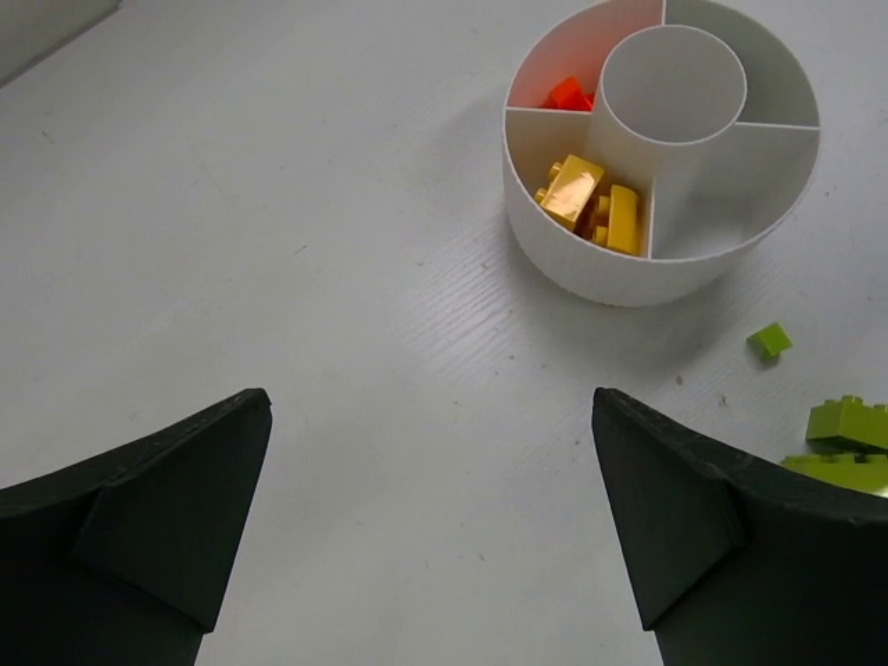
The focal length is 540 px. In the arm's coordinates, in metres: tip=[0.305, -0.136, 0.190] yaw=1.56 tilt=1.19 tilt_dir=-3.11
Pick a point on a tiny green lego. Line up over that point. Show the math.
Tiny green lego: pixel (847, 422)
Where the gripper would land: (472, 456)
Offset right in the picture ≈ 0.195 m
Offset up in the picture ≈ 0.010 m
Picture right, in the arm's axes = (cos(yaw), sin(yaw)) = (cos(1.56), sin(1.56)) = (0.011, 1.000)
Picture up, in the arm's axes = (-sin(yaw), cos(yaw)) = (-1.000, 0.011)
Move = offset right · picture right + offset up · picture up = 0.195 · (0.011, 1.000) + 0.010 · (-1.000, 0.011) = (-0.008, 0.195) m
New position = tip + move = (0.305, -0.136) + (-0.008, 0.195) = (0.297, 0.059) m
Distance to move = √((-0.008)² + 0.195²) = 0.195 m
Lined up before the move (within 0.02 m)? 0.195 ≥ 0.02, so no
